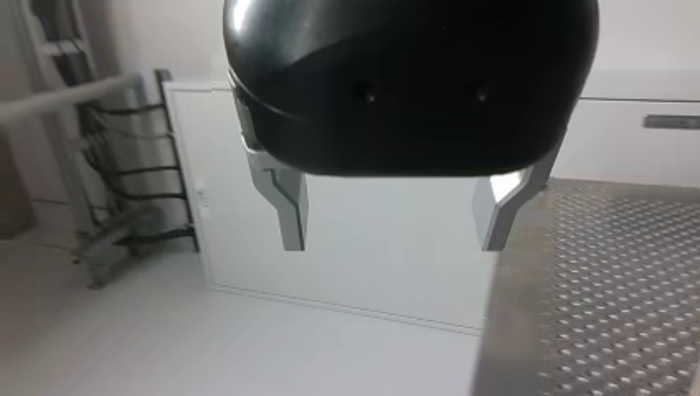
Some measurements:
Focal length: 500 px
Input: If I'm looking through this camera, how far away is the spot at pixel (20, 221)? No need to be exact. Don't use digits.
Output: Two hundred twenty-four centimetres
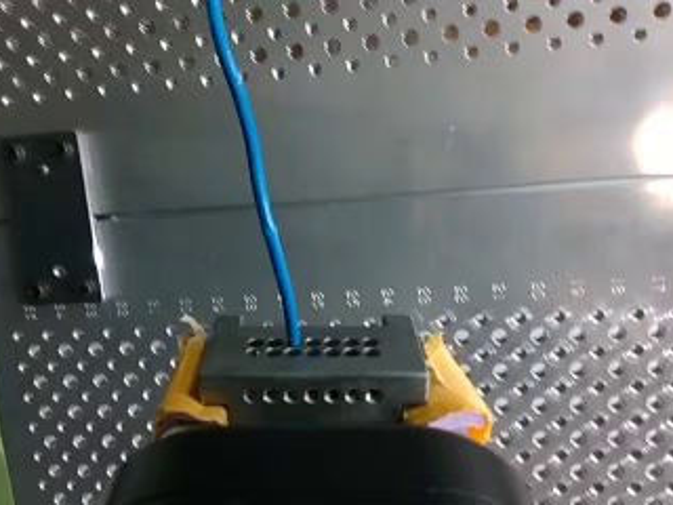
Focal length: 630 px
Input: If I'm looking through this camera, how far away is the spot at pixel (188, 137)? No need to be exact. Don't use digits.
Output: Thirty-five centimetres
